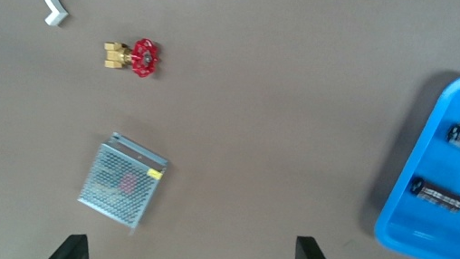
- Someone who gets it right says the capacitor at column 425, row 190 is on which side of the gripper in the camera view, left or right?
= right
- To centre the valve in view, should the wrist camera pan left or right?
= left
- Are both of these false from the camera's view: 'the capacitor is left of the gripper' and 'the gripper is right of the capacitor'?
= yes
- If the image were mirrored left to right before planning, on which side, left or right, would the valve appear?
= right
